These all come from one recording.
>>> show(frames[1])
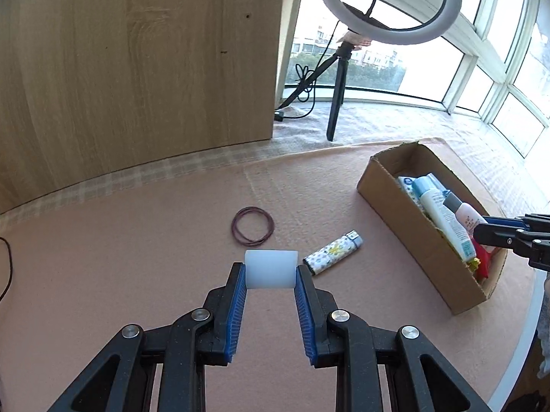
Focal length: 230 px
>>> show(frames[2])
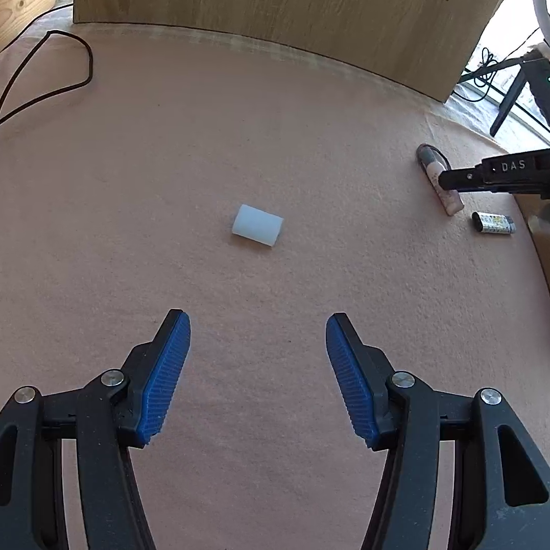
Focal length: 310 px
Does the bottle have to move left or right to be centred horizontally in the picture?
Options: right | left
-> left
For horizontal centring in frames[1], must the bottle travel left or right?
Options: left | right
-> left
